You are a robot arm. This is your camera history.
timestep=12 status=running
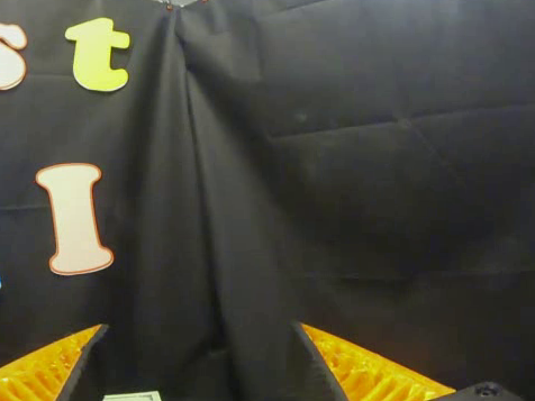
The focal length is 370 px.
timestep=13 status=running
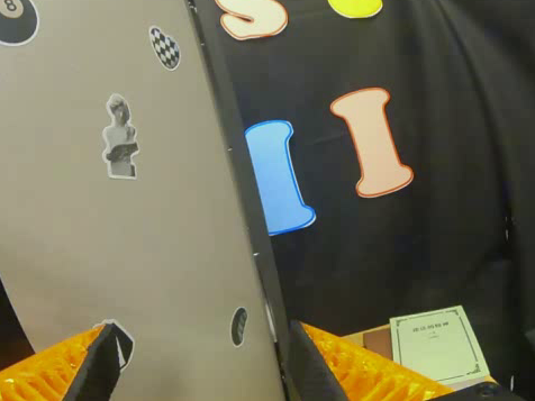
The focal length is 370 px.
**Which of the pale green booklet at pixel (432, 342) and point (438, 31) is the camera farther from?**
point (438, 31)

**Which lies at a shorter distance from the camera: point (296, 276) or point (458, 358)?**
point (458, 358)

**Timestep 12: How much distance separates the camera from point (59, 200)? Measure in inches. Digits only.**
30.4

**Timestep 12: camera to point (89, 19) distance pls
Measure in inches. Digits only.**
35.2

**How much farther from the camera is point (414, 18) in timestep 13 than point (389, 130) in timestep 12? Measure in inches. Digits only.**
6.9

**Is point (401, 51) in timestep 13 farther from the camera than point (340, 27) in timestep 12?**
Yes.

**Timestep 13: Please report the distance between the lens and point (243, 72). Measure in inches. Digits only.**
34.0

